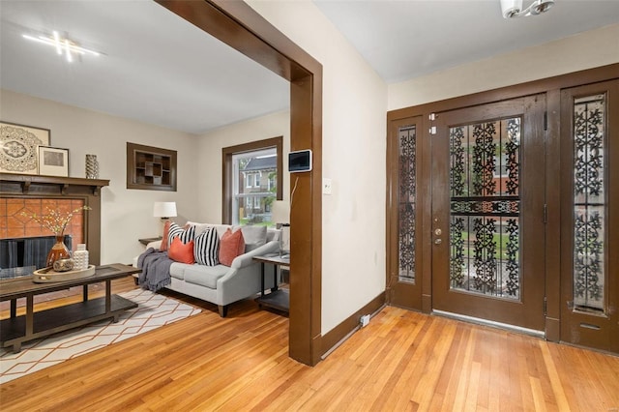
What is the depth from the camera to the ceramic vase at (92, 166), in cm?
425.8
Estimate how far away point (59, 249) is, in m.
2.667
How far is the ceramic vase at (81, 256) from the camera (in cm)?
270.9
